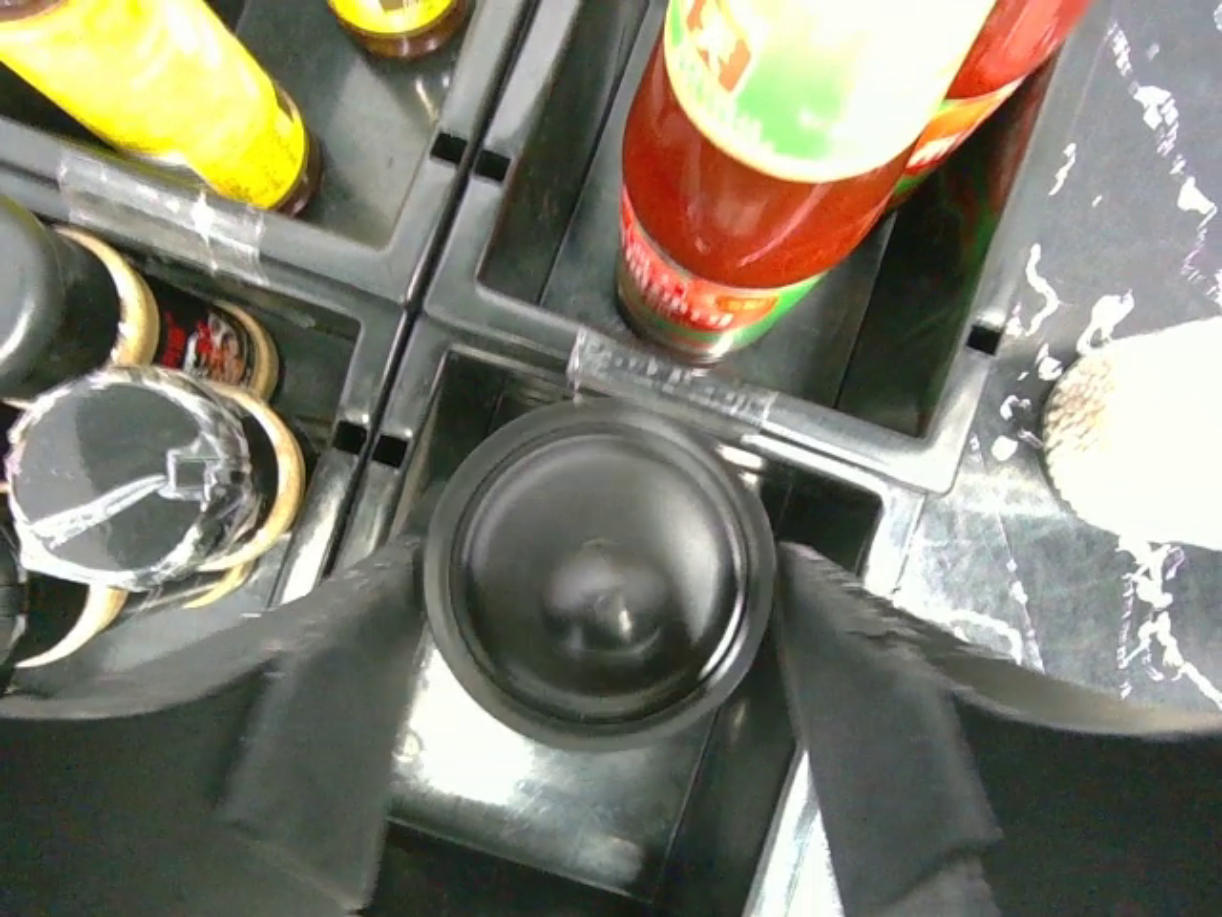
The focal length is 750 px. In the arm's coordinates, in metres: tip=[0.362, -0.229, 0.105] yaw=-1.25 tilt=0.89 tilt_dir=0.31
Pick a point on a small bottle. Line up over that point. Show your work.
Small bottle: at (155, 75)
Where the gripper would land: (604, 562)
Offset right in the picture ≈ -0.097 m
Offset up in the picture ≈ 0.102 m
Picture right, in the arm's axes = (cos(yaw), sin(yaw)) = (cos(-1.25), sin(-1.25)) = (0.315, -0.949)
Picture up, in the arm's axes = (-sin(yaw), cos(yaw)) = (0.949, 0.315)
Move = offset right × picture right + offset up × picture up = -0.097 × (0.315, -0.949) + 0.102 × (0.949, 0.315) = (0.066, 0.124) m
Goal = tip + move = (0.362, -0.229) + (0.066, 0.124) = (0.428, -0.105) m
Distance to move = √(0.066² + 0.124²) = 0.140 m
Already lined up (within 0.02 m)? 0.140 ≥ 0.02, so no
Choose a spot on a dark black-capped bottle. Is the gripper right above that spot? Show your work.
Dark black-capped bottle: at (79, 310)
Where the gripper would land: (604, 562)
Offset right in the picture ≈ -0.104 m
Offset up in the picture ≈ 0.048 m
Picture right, in the arm's axes = (cos(yaw), sin(yaw)) = (cos(-1.25), sin(-1.25)) = (0.315, -0.949)
Picture up, in the arm's axes = (-sin(yaw), cos(yaw)) = (0.949, 0.315)
Move = offset right × picture right + offset up × picture up = -0.104 × (0.315, -0.949) + 0.048 × (0.949, 0.315) = (0.013, 0.114) m
Goal = tip + move = (0.362, -0.229) + (0.013, 0.114) = (0.375, -0.115) m
Distance to move = √(0.013² + 0.114²) = 0.115 m
Lined up (within 0.02 m)? 0.115 ≥ 0.02, so no
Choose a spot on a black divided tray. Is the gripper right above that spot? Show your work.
Black divided tray: at (867, 377)
Where the gripper would land: (604, 562)
Offset right in the picture ≈ 0.075 m
Offset up in the picture ≈ 0.048 m
Picture right, in the arm's axes = (cos(yaw), sin(yaw)) = (cos(-1.25), sin(-1.25)) = (0.315, -0.949)
Picture up, in the arm's axes = (-sin(yaw), cos(yaw)) = (0.949, 0.315)
Move = offset right × picture right + offset up × picture up = 0.075 × (0.315, -0.949) + 0.048 × (0.949, 0.315) = (0.069, -0.056) m
Goal = tip + move = (0.362, -0.229) + (0.069, -0.056) = (0.431, -0.285) m
Distance to move = √(0.069² + (-0.056)²) = 0.089 m
Lined up (within 0.02 m)? 0.089 ≥ 0.02, so no
